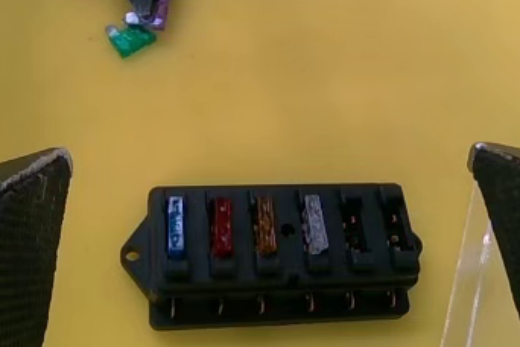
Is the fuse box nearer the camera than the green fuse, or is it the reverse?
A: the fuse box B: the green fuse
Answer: A
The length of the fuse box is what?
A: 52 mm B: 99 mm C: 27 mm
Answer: B
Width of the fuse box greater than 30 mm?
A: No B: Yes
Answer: B
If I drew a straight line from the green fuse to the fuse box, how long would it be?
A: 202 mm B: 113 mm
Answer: B
